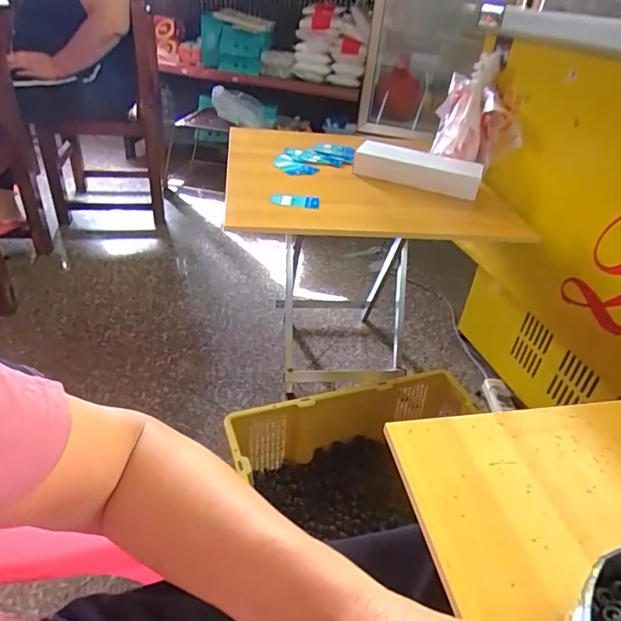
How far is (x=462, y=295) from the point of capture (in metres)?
1.734

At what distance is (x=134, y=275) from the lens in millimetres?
1599

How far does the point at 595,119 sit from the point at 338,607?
111.8 centimetres

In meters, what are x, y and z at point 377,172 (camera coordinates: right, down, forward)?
(0.146, -0.303, 1.034)

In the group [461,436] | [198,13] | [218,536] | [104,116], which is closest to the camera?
[218,536]

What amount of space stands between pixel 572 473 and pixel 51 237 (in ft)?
5.709

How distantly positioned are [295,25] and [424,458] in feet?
7.160

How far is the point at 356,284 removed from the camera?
1.672 metres

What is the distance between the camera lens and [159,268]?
163.1cm

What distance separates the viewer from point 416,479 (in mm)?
419

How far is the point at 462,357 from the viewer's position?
1368 mm

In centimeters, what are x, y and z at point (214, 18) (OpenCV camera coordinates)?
(-44.0, -133.9, 218.6)

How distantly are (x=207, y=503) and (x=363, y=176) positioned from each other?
0.875 metres

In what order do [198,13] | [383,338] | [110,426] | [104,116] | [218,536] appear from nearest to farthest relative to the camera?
[218,536] < [110,426] < [383,338] < [104,116] < [198,13]

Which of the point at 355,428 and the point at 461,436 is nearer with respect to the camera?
the point at 461,436

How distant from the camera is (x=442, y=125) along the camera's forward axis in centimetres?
119.8

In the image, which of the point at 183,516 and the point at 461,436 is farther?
the point at 461,436

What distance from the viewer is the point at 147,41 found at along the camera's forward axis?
172.2 cm

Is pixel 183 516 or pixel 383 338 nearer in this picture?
pixel 183 516

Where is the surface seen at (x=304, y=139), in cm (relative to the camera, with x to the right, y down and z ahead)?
(-1.5, -42.9, 118.7)

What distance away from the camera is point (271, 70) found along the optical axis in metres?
2.185

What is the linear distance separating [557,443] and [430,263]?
1.261m

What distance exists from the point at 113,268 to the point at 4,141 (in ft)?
1.582
